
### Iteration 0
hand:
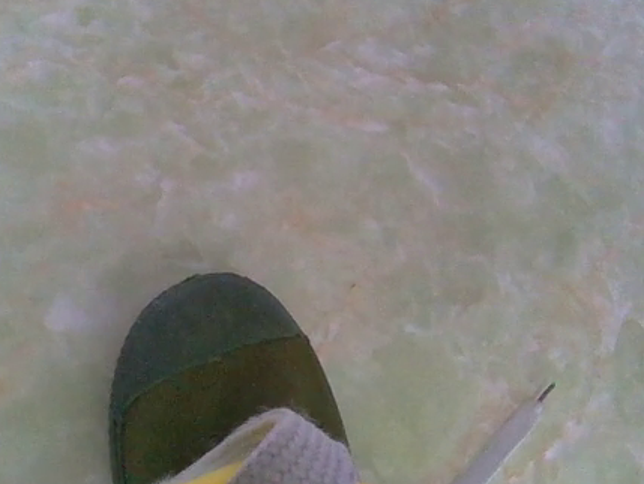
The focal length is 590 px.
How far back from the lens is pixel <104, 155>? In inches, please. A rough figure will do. 12 in
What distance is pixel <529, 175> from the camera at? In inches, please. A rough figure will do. 17 in

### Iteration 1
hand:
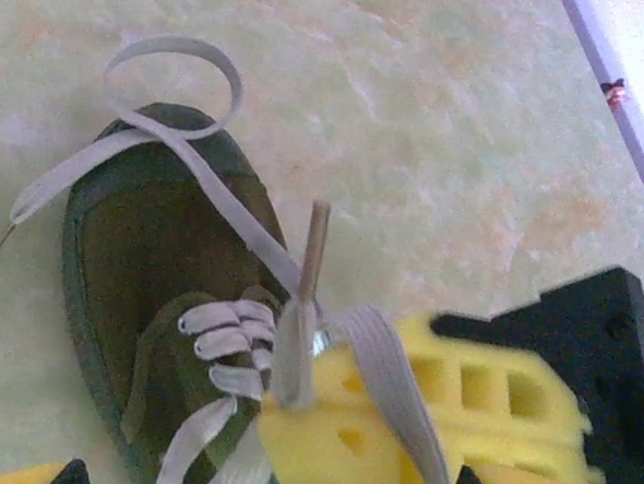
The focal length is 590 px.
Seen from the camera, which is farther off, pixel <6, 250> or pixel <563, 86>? pixel <563, 86>

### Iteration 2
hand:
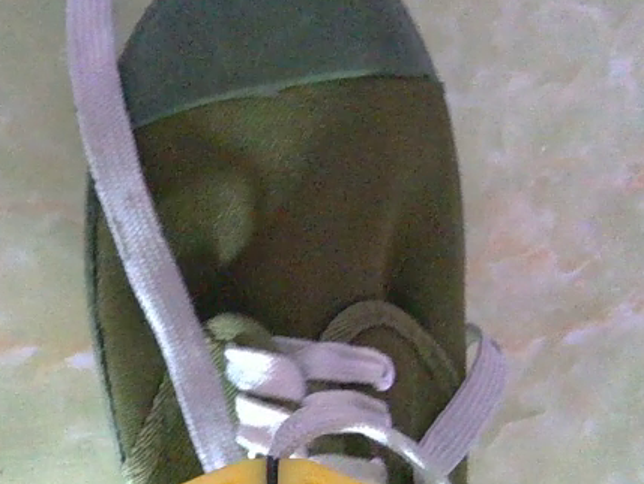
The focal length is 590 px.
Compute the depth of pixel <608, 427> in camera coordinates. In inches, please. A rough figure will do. 9 in
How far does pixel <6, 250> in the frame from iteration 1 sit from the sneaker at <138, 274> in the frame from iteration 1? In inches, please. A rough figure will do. 2 in
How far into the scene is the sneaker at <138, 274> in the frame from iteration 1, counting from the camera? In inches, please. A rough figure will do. 9 in
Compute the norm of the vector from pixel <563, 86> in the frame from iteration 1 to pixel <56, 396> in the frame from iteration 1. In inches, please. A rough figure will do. 23 in
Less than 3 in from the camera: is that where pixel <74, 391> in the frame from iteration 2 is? no
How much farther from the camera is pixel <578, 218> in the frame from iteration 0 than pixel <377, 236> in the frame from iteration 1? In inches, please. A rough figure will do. 3 in
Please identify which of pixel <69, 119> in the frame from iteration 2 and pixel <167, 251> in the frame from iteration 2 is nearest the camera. pixel <167, 251> in the frame from iteration 2
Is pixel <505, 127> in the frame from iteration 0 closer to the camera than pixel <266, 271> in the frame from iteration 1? no
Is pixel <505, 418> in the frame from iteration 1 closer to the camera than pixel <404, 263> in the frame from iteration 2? yes
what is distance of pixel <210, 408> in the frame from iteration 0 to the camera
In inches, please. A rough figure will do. 9 in
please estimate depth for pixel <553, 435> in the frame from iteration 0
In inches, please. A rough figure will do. 14 in
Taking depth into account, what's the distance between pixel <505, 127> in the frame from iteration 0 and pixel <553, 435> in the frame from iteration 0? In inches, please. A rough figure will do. 8 in
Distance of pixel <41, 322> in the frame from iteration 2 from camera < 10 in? yes
